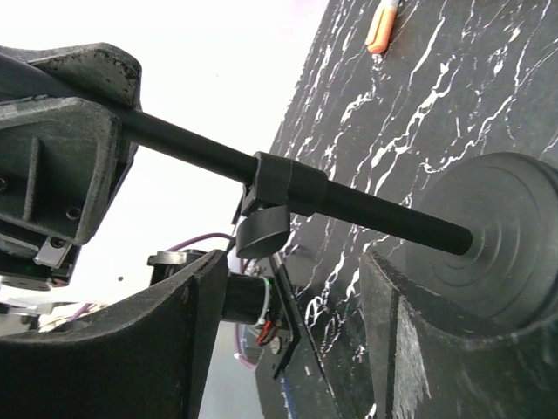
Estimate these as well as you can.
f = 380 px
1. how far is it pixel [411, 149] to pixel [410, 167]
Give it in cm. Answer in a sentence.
It comes to 1.6 centimetres.
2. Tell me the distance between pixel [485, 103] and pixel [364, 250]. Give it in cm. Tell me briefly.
~15.3 centimetres
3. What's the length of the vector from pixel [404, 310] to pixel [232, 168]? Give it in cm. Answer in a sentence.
It's about 8.9 centimetres.
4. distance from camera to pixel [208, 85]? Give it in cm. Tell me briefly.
65.2 centimetres from the camera.
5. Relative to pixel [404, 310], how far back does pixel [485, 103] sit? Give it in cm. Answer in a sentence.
It's 15.8 centimetres deeper.
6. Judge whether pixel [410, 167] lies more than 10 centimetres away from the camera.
yes
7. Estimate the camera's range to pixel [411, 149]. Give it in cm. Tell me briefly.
30.5 centimetres from the camera.
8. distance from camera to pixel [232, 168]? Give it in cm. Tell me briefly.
About 14.9 centimetres from the camera.
